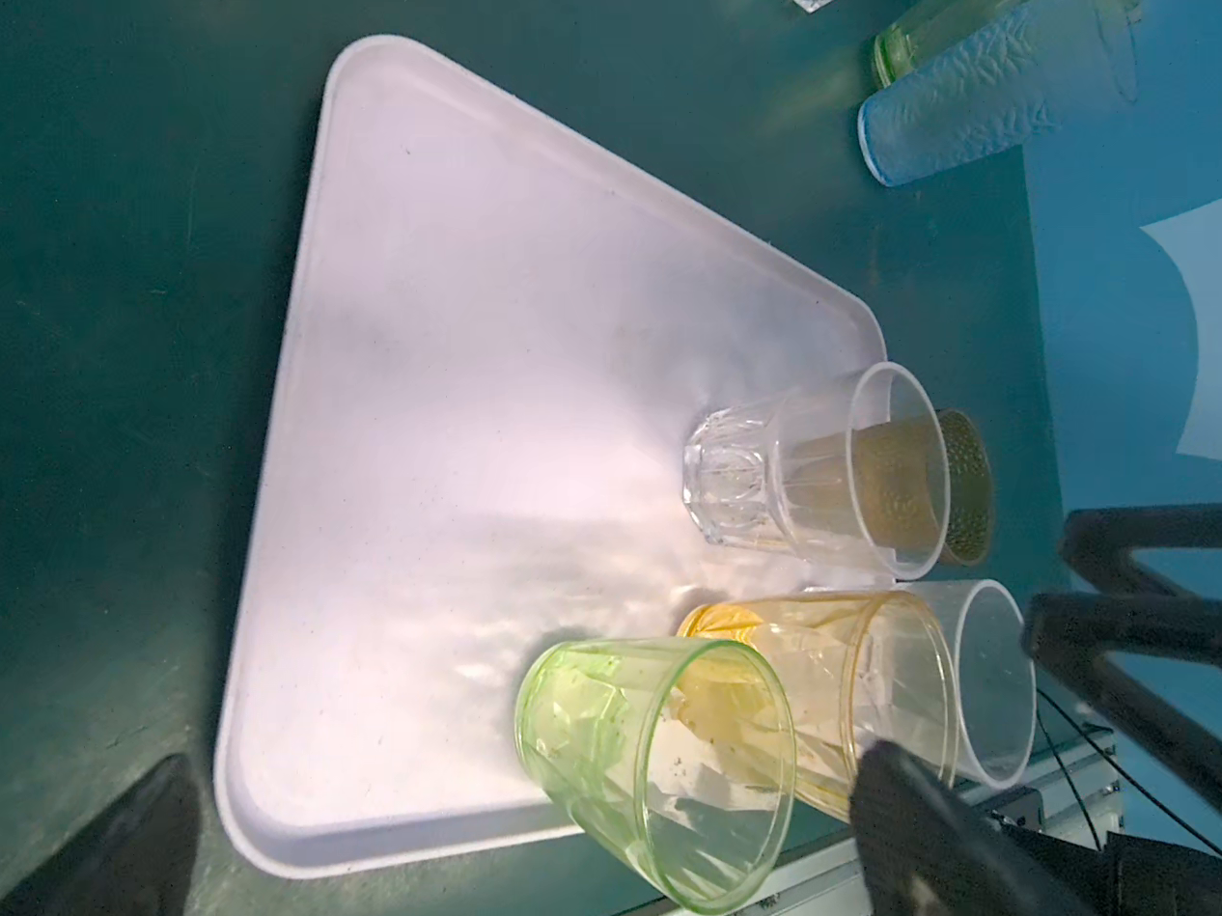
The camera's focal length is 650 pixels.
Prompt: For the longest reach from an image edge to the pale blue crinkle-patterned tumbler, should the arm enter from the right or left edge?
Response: left

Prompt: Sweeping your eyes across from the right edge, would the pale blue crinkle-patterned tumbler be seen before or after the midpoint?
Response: before

